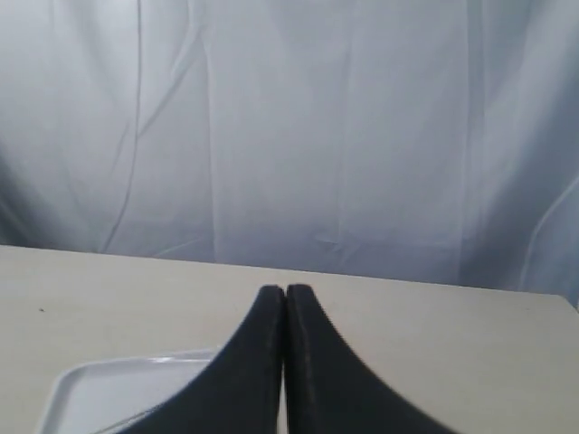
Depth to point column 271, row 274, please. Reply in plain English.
Point column 271, row 274 sits about 74.2 cm away.
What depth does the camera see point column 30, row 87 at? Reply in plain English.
About 85.6 cm from the camera.
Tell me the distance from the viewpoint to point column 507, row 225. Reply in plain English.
I'd estimate 78.6 cm.
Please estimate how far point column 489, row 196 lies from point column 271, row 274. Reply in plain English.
Straight line: 39.6 cm.
